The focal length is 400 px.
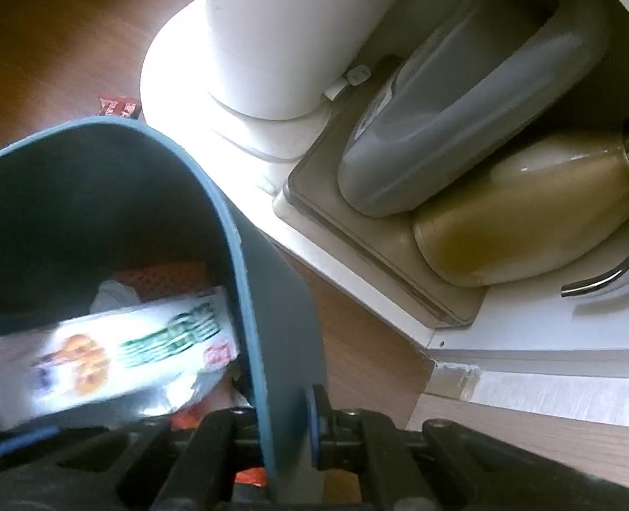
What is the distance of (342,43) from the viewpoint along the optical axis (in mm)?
337

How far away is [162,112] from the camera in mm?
420

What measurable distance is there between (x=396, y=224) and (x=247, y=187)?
16.5 centimetres

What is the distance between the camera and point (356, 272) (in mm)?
444

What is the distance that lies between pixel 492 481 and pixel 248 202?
1.302 feet

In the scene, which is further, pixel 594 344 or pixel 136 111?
pixel 136 111

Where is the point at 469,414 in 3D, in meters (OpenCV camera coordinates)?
(0.163, 0.162, 0.367)

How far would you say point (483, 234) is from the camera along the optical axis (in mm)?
317

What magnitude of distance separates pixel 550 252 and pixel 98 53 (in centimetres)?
56.3

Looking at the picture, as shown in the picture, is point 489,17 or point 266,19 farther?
point 266,19

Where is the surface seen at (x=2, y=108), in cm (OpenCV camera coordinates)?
(-39.5, -20.5, 36.9)

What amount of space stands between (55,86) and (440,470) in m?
0.553

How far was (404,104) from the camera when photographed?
26.9cm

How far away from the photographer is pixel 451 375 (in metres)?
0.435

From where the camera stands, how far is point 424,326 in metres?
0.459

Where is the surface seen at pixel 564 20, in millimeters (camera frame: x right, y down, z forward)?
(115, -113, 133)

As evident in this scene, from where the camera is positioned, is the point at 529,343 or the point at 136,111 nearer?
the point at 529,343

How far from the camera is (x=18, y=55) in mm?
386

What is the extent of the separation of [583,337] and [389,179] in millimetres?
201

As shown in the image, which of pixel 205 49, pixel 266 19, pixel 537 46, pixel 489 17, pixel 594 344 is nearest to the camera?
pixel 537 46

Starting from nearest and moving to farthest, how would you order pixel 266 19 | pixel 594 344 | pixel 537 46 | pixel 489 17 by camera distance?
pixel 537 46
pixel 489 17
pixel 594 344
pixel 266 19

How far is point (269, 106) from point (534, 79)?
1.010 ft

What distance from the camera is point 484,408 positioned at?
0.355m
